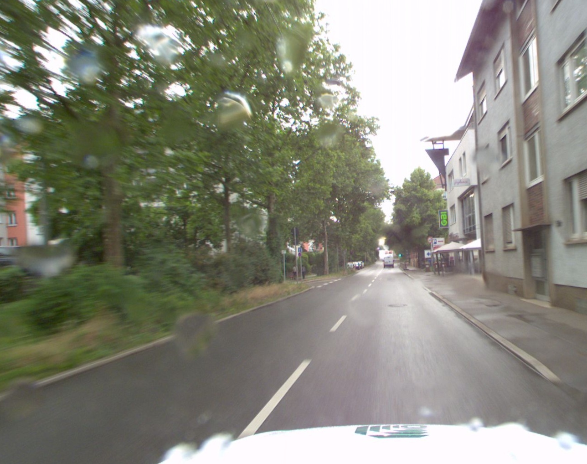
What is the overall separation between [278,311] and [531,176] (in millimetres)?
9203

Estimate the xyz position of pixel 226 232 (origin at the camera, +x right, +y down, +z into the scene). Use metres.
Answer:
(-2.54, 0.04, 19.17)

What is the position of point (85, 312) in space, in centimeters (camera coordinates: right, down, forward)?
(-369, 150, 908)

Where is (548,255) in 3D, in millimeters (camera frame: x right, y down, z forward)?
(6932, 598, 10861)

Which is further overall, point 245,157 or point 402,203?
point 402,203

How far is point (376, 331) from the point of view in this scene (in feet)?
29.9

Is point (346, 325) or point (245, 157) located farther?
point (245, 157)

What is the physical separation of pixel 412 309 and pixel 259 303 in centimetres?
592

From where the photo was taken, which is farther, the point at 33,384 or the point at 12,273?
the point at 12,273

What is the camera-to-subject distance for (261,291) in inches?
708

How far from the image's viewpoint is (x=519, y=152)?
13340 millimetres

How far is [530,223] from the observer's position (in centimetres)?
1294

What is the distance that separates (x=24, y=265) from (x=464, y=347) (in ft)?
57.6

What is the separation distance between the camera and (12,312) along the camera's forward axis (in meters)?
8.70

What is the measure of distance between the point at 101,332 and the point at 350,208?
4756cm

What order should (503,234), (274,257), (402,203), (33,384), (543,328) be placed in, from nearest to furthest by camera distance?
(33,384) → (543,328) → (503,234) → (274,257) → (402,203)

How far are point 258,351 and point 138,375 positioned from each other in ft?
6.15

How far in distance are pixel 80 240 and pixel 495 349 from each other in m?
19.5

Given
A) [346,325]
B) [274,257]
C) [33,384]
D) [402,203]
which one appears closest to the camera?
[33,384]

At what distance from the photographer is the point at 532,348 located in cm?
616

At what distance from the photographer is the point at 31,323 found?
9076 millimetres

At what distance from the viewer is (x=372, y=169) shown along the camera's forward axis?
150ft

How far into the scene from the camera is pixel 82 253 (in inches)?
874
